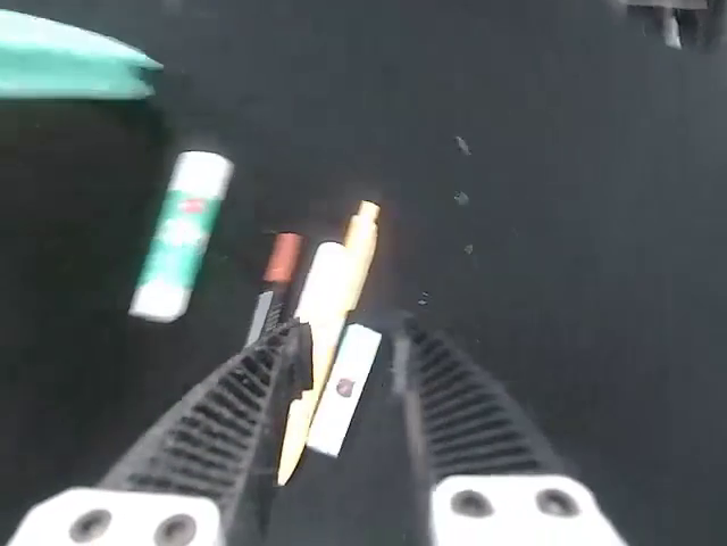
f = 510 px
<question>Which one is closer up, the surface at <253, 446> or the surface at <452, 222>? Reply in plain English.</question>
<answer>Weighing the surface at <253, 446> against the surface at <452, 222> for camera distance, the nearer is the surface at <253, 446>.</answer>
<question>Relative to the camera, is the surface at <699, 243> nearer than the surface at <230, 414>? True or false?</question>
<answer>False</answer>
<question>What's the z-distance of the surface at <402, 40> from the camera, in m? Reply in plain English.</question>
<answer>From the look of it, the surface at <402, 40> is 0.309 m from the camera.</answer>
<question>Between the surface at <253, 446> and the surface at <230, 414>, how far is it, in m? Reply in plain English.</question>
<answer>The segment joining the surface at <230, 414> and the surface at <253, 446> has a length of 0.010 m.</answer>
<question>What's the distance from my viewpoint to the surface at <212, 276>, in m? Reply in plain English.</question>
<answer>Seen from the camera, the surface at <212, 276> lies at a depth of 0.258 m.</answer>
